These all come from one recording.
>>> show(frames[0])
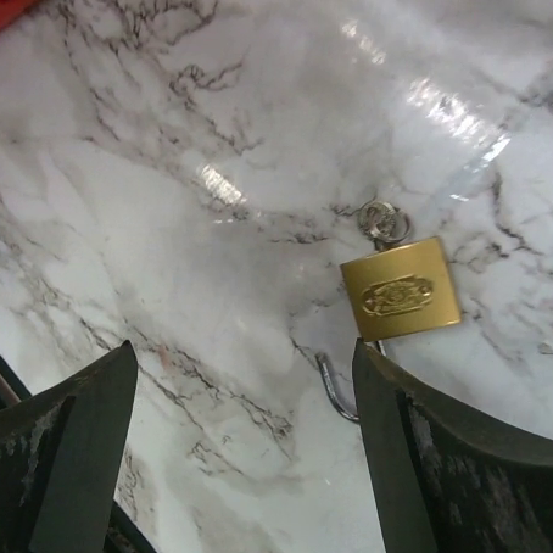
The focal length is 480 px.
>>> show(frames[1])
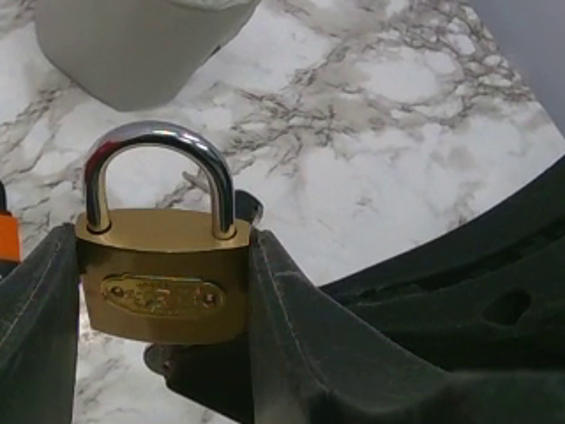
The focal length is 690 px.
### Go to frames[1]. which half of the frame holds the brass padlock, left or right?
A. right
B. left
B

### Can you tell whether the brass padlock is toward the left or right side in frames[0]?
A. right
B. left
A

